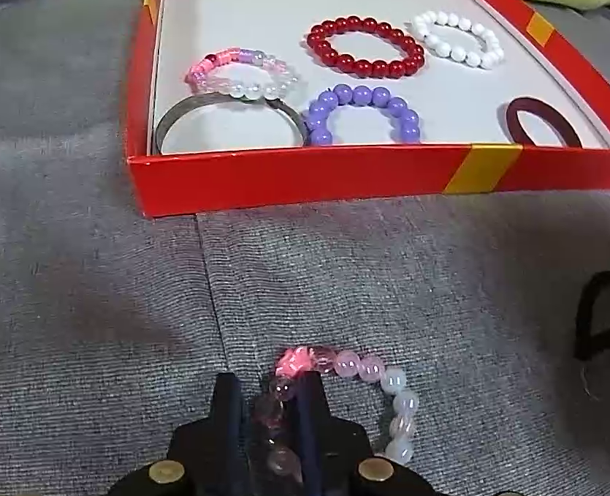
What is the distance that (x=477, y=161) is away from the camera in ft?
0.540

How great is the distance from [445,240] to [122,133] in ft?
0.482

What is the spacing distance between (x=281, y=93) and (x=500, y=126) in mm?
113

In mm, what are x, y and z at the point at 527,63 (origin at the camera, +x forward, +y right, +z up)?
(266, 157, 128)

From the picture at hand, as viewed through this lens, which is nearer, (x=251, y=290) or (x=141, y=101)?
(x=251, y=290)

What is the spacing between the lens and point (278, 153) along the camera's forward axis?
145 millimetres

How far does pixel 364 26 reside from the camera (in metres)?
0.245

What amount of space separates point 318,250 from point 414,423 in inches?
2.62

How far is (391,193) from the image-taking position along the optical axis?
0.570 feet

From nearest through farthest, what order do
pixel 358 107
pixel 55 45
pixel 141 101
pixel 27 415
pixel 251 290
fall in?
pixel 27 415 < pixel 251 290 < pixel 141 101 < pixel 358 107 < pixel 55 45

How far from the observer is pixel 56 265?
142 millimetres

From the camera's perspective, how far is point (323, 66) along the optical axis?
8.72 inches

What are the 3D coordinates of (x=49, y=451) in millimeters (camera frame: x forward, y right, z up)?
(104, -72, -58)

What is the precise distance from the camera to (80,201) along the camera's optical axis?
0.529ft

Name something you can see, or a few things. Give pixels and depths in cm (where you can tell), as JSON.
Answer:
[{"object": "red box", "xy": [394, 177], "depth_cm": 16.6}, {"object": "metal bangle", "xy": [230, 115]}, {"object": "maroon band", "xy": [540, 124]}]

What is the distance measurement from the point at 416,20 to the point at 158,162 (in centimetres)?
20.4

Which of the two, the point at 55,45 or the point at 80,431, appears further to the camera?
the point at 55,45

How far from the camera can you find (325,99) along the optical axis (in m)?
0.195
